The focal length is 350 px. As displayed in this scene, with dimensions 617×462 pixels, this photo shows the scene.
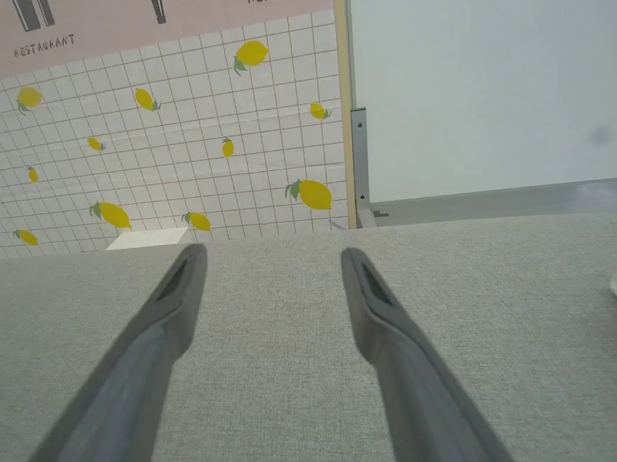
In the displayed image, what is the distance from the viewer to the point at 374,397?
22.3 centimetres

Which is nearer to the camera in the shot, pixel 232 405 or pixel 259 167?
pixel 232 405

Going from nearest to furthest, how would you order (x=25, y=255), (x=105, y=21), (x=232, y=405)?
(x=232, y=405) < (x=105, y=21) < (x=25, y=255)

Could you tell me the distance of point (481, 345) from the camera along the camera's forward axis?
0.838ft

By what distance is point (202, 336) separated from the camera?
274mm

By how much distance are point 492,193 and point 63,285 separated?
112.5cm

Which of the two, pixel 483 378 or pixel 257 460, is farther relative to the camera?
pixel 483 378

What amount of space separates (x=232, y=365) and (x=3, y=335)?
0.247 metres

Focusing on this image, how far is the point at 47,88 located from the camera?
78.9 cm

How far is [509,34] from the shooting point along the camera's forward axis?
90.5cm

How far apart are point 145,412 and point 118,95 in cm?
93.4

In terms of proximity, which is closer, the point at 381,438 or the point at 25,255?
the point at 381,438

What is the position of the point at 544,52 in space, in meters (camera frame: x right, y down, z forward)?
(0.589, -0.449, 0.924)

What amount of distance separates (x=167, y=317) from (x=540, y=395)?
0.765 ft

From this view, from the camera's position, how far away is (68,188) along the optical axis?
927 mm

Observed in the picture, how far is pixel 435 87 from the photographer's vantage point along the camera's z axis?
0.966 meters

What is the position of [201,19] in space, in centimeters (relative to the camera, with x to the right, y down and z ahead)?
(-23.3, -46.6, 72.2)

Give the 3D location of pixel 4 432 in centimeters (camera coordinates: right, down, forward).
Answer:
(-20.7, 14.0, 20.9)

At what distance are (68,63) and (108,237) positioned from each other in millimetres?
497

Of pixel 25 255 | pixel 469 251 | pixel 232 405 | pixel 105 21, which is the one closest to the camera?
pixel 232 405

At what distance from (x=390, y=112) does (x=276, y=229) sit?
45.4 centimetres

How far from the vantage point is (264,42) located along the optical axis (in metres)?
0.745

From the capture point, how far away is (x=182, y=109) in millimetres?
815
